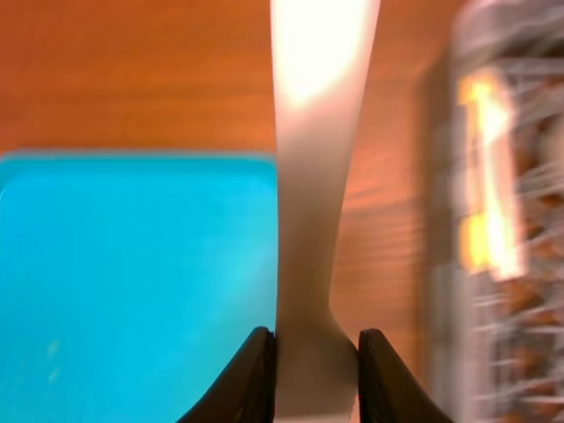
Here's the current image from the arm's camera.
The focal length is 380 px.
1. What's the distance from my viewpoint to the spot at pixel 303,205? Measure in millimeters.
85 millimeters
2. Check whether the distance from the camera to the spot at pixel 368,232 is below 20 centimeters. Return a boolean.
false
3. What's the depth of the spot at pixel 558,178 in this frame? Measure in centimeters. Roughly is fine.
25 centimeters
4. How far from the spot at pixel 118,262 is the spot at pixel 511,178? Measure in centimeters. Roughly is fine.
34 centimeters
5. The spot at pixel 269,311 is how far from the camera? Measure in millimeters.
321 millimeters
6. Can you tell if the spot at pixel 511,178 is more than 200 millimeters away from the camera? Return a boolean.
true
